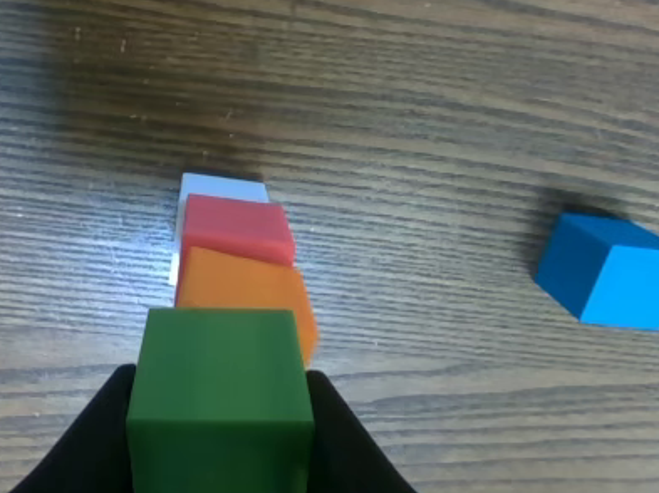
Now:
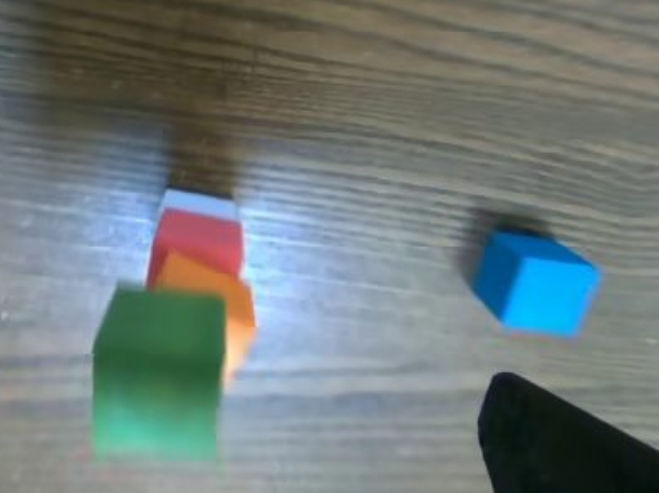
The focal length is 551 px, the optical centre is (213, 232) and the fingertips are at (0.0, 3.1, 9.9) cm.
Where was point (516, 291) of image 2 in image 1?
[600, 282]
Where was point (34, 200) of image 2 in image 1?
[27, 187]
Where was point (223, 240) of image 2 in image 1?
[265, 232]
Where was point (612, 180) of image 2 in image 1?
out of view
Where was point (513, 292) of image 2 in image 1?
[597, 283]
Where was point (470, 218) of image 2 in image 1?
[535, 199]
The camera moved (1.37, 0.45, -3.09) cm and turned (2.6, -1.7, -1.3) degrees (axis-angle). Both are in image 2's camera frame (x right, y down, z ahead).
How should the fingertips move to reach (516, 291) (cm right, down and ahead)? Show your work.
Same point in image 1: (600, 282)
Lens distortion: small
With the camera's turn undone = (600, 282) rotated by (-2.6, 1.7, 1.3) degrees = (626, 318)
Disparity in x = 626 - 516 = 110 px
Pixels from centre = 626 - 213 = 413 px
Depth = (focal length × move right - pixels from centre × move ahead) / disparity = (551 × 1.37 - 413 × (-3.09)) / 110 = (754.87 - (-1276.17)) / 110 = 2031.04 / 110 = 18.5 cm
Right of the camera = (x - centre x) × depth / focal length = (516 - 213) × 18.5 / 551 = 10.2 cm
Down from the camera = (y - centre y) × depth / focal length = (291 - 232) × 18.5 / 551 = 2.0 cm
From the fingertips = (right, down, depth) - fingertips = (10.2, 2.0, 18.5) - (0.0, 3.1, 9.9) = (10.2, -1.1, 8.6) cm
Would the fingertips close on that exact spot? no
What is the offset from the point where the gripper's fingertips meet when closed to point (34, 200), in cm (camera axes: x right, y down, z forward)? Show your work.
Same point in image 1: (27, 187)
Lens distortion: small
With the camera's turn undone = (27, 187) rotated by (-2.6, 1.7, 1.3) degrees = (46, 208)
Disparity in x = 46 - 34 = 12 px
Pixels from centre = 46 - 213 = -167 px
Depth = (focal length × move right - pixels from centre × move ahead) / disparity = (551 × 1.37 - (-167) × (-3.09)) / 12 = (754.87 - 516.03) / 12 = 238.84 / 12 = 19.9 cm
Right of the camera = (x - centre x) × depth / focal length = (34 - 213) × 19.9 / 551 = -6.5 cm
Down from the camera = (y - centre y) × depth / focal length = (200 - 232) × 19.9 / 551 = -1.2 cm
From the fingertips = (right, down, depth) - fingertips = (-6.5, -1.2, 19.9) - (0.0, 3.1, 9.9) = (-6.5, -4.3, 10.0) cm
Would the fingertips close on that exact spot? no
